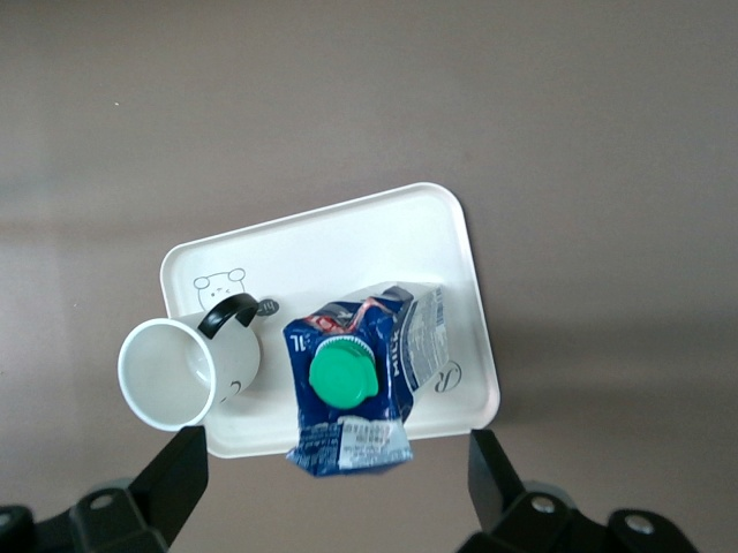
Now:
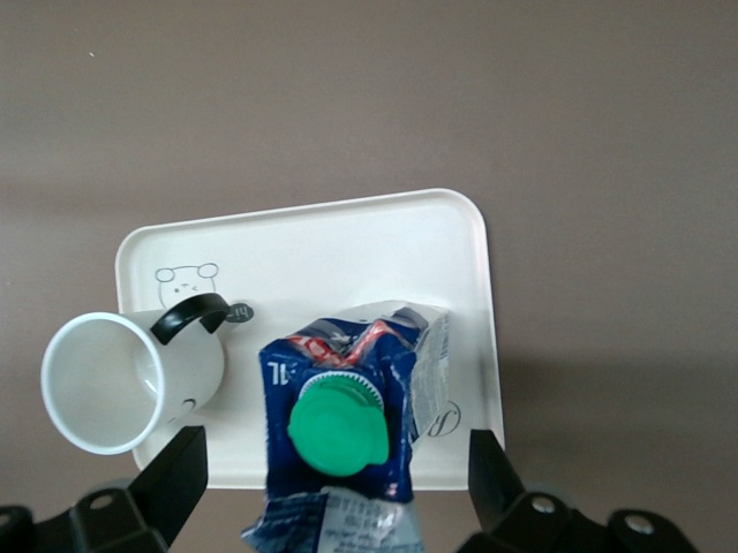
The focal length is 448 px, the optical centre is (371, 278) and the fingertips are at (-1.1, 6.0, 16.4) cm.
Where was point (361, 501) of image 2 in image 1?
[366, 424]
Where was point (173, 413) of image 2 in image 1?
[224, 394]
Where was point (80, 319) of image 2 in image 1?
[141, 326]
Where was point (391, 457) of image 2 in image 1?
[381, 391]
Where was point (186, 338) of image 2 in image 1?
[226, 332]
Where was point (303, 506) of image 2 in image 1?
[327, 433]
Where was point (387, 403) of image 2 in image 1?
[376, 354]
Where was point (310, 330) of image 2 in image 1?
[322, 311]
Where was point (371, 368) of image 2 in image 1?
[362, 331]
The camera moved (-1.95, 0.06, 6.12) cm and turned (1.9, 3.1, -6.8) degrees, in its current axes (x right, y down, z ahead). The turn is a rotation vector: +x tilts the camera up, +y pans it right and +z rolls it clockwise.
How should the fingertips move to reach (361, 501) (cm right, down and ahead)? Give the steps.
Match in image 1: (366, 424)
Lens distortion: small
With the camera's turn undone = (366, 424) rotated by (-1.9, -3.1, 6.8) degrees = (323, 438)
Shift in y = 438 - 501 = -63 px
Pixels from centre = 438 - 278 = 160 px
Depth = (focal length · move down - pixels from centre · move ahead) / shift = (448 · 0.06 - 160 · 6.12) / (-63) = (26.88 - 979.2) / (-63) = -952.32 / (-63) = 15.1 cm
Right of the camera = (x - centre x) · depth / focal length = (361 - 371) · 15.1 / 448 = -0.3 cm
Down from the camera = (y - centre y) · depth / focal length = (501 - 278) · 15.1 / 448 = 7.5 cm
Offset = (right, down, depth) - fingertips = (-0.3, 7.5, 15.1) - (-1.1, 6.0, 16.4) = (0.8, 1.5, -1.3) cm
If I closed now, would that point be between the fingertips? maybe
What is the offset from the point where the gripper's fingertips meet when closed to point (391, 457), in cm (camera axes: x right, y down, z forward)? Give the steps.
Match in image 1: (381, 391)
Lens distortion: small
With the camera's turn undone = (381, 391) rotated by (-1.9, -3.1, 6.8) degrees = (342, 406)
Shift in y = 406 - 457 = -51 px
Pixels from centre = 406 - 278 = 128 px
Depth = (focal length · move down - pixels from centre · move ahead) / shift = (448 · 0.06 - 128 · 6.12) / (-51) = (26.88 - 783.36) / (-51) = -756.48 / (-51) = 14.8 cm
Right of the camera = (x - centre x) · depth / focal length = (391 - 371) · 14.8 / 448 = 0.7 cm
Down from the camera = (y - centre y) · depth / focal length = (457 - 278) · 14.8 / 448 = 5.9 cm
Offset = (right, down, depth) - fingertips = (0.7, 5.9, 14.8) - (-1.1, 6.0, 16.4) = (1.8, -0.1, -1.6) cm
If I closed now, would that point be between the fingertips? yes
